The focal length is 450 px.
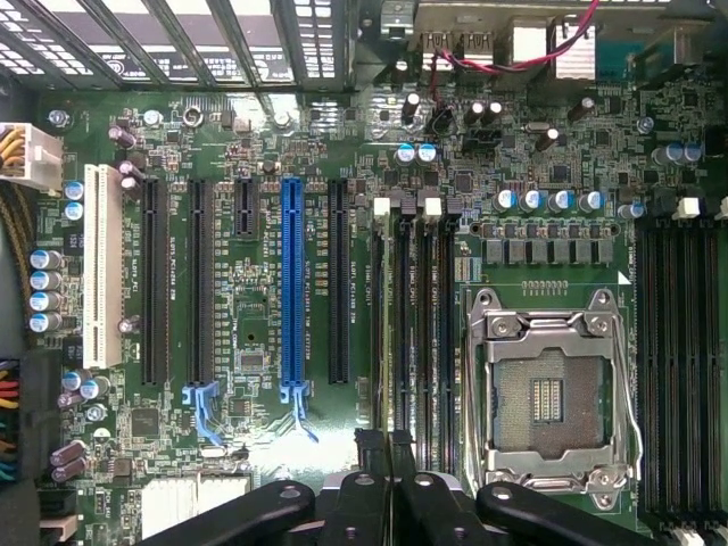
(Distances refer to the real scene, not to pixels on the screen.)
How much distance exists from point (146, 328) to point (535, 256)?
0.580 ft

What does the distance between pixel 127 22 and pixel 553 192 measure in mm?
186

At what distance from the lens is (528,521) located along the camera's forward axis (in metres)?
0.086

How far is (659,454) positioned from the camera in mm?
206

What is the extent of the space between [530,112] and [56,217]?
0.222m

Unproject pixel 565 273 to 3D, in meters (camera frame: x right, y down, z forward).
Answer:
(0.094, -0.002, 0.208)

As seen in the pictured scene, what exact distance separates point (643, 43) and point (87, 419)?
29.9 centimetres

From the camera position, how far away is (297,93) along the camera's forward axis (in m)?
0.205

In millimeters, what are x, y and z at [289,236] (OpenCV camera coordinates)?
(-33, -19, 199)

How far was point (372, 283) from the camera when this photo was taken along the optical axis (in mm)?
204

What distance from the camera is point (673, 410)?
0.679 ft

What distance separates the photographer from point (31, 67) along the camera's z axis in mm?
182

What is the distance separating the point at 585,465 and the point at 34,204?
0.897 ft

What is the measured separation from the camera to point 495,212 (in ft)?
0.679

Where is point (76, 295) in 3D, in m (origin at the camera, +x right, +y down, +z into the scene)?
(-0.128, 0.008, 0.198)

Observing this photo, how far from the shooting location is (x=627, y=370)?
0.207m

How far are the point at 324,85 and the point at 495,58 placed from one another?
0.076m

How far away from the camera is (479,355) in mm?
203
